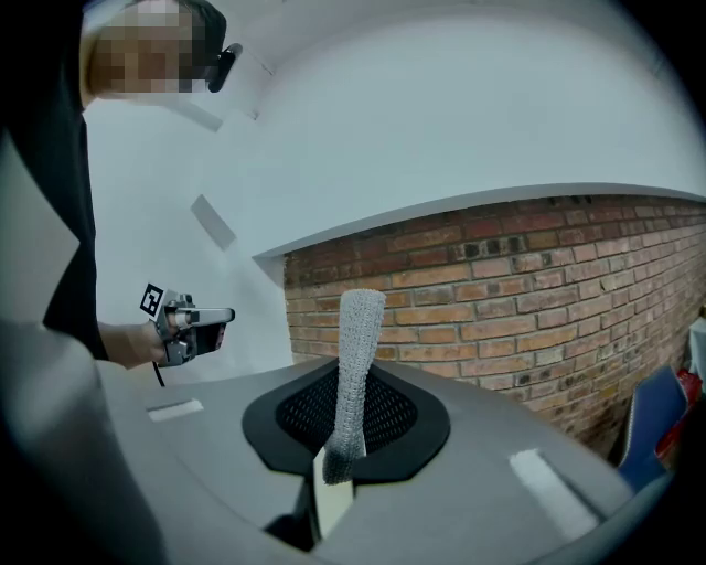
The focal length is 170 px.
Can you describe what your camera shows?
A grey knitted-looking item stands upright in front of a black mesh-like part on a grey surface, with a person holding a gripper device at the left and a brick wall behind.

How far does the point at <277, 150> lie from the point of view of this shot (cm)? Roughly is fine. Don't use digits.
Fifty-eight centimetres

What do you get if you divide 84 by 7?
12

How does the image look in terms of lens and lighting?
Wide-angle distortion, dark corners, fairly bright lighting

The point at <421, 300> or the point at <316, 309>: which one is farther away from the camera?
The point at <316, 309>

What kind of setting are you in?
Indoors, in a room with brick and white walls

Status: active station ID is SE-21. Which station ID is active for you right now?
The active station ID is SE-21.

